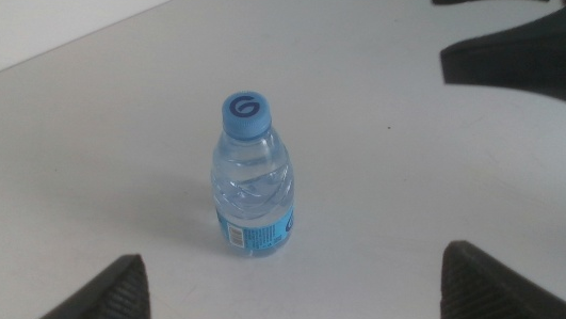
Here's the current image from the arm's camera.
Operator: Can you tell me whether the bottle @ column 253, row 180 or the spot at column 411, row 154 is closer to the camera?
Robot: bottle @ column 253, row 180
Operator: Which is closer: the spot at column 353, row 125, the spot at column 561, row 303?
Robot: spot at column 561, row 303
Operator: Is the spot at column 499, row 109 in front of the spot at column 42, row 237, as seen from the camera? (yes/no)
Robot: no
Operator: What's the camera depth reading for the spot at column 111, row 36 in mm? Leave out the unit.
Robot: 616
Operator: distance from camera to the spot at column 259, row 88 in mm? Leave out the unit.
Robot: 557
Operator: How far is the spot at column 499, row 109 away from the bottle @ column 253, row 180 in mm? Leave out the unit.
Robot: 330
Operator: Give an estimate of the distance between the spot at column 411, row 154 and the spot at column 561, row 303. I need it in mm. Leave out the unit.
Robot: 418
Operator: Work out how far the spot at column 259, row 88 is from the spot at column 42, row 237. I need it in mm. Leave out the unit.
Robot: 270
